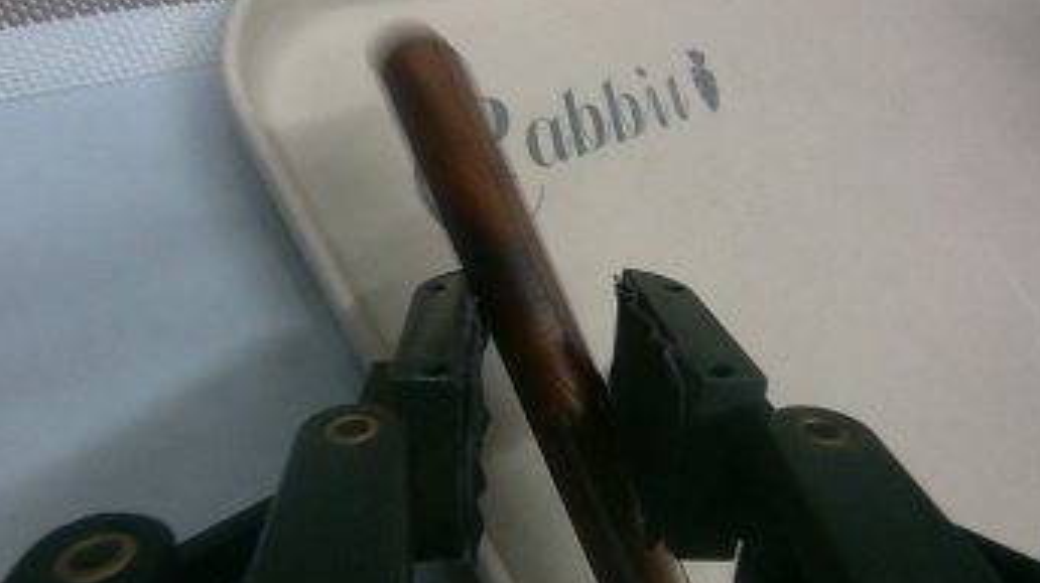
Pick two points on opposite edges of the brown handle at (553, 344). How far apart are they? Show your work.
True size ≈ 1.2 cm
Endpoints: (505, 366), (583, 332)
Size in the image = √((583 − 505)² + (366 − 332)²) = 85 px
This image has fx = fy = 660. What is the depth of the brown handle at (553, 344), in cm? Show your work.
Distance from the camera = focal length × true size ÷ size in the image = 660 × 1.2 ÷ 85 = 9.3 cm
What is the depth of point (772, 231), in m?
0.169
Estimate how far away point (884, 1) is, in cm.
23.7
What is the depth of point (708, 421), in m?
0.074
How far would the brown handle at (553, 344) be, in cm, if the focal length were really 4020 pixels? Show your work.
Distance from the camera = focal length × true size ÷ size in the image = 4020 × 1.2 ÷ 85 = 56.8 cm
